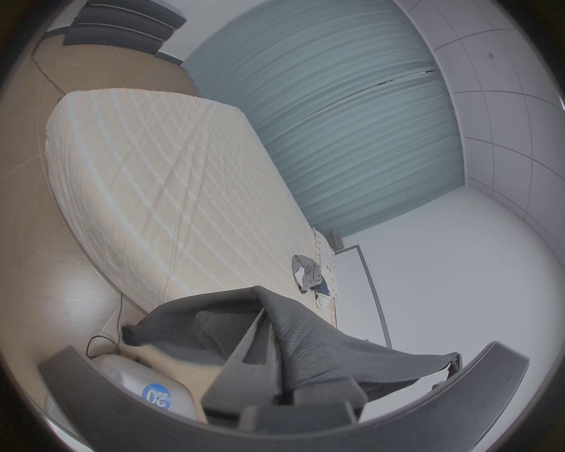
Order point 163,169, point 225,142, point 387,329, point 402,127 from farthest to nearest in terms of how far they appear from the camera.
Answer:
1. point 402,127
2. point 387,329
3. point 225,142
4. point 163,169

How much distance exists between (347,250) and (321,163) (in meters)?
1.160

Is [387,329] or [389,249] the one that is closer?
[387,329]

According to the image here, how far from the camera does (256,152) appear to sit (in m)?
1.146

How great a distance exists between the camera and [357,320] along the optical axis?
114.0 cm

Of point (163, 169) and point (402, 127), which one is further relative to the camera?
point (402, 127)

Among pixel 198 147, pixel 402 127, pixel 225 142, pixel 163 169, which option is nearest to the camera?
pixel 163 169

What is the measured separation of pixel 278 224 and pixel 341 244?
1.395 meters

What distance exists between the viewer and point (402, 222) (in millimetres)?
1756

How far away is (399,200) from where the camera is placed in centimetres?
178.9

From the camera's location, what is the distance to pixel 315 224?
2.181 metres

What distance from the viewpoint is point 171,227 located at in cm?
35.3

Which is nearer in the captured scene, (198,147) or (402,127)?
(198,147)

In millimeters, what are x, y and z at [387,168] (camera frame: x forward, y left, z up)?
(1605, -1320, 714)

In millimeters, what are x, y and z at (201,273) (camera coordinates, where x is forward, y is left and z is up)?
(387, 226, -135)

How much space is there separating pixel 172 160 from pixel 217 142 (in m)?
0.348

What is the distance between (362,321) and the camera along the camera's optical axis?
110.4cm

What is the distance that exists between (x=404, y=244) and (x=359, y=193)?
2.784 ft

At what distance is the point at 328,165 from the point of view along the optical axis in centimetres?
172.4

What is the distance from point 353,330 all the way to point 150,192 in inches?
62.14

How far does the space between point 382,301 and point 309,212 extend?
54.77 inches

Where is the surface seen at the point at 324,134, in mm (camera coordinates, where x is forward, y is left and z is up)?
(1544, -486, 1038)

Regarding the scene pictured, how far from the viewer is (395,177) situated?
5.378ft
